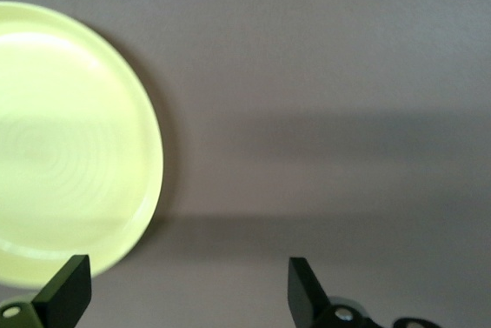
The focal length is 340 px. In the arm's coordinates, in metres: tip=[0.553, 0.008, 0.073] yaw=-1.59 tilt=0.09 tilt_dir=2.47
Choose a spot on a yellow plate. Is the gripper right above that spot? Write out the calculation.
Yellow plate: at (49, 152)
Going straight down, the gripper lands at: (204, 210)
Error right in the picture ≈ -0.104 m
Error up in the picture ≈ 0.041 m
Picture right, in the arm's axes = (cos(yaw), sin(yaw)) = (cos(-1.59), sin(-1.59)) = (-0.019, -1.000)
Picture up, in the arm's axes = (-sin(yaw), cos(yaw)) = (1.000, -0.019)
Move = error right × picture right + error up × picture up = -0.104 × (-0.019, -1.000) + 0.041 × (1.000, -0.019) = (0.043, 0.103) m
New position = tip + move = (0.553, 0.008) + (0.043, 0.103) = (0.596, 0.111) m
Length of the move = √(0.043² + 0.103²) = 0.112 m
Lined up (within 0.02 m)? 0.112 ≥ 0.02, so no
